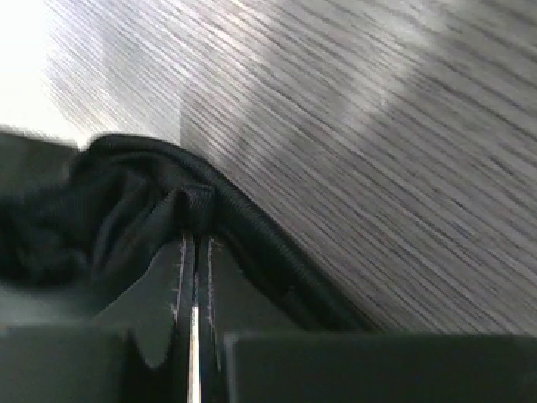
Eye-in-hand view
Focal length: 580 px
Operator: State the distance between the gripper fingertips and the black fabric at pixel [136, 191].
A. 0.021 m
B. 0.011 m
C. 0.005 m
D. 0.003 m
Robot: A
